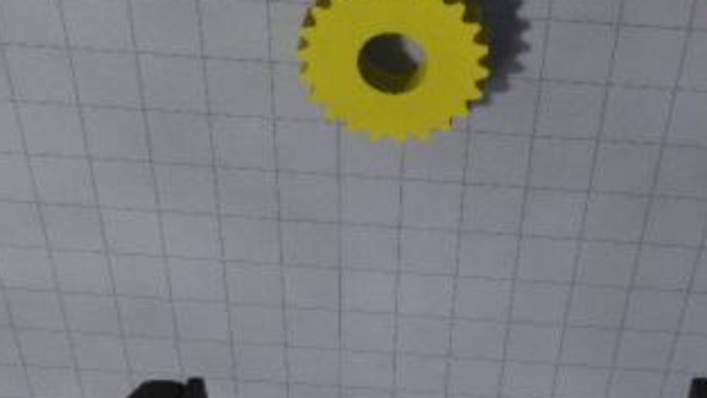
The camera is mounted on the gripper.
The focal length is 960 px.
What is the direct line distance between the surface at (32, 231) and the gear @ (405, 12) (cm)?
11.6 cm
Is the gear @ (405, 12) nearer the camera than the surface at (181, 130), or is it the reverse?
The gear @ (405, 12)
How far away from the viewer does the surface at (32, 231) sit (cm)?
24.7 cm
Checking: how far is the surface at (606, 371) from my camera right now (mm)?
256 mm
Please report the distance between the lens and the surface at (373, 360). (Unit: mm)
263 mm
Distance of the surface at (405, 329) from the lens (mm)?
254 mm
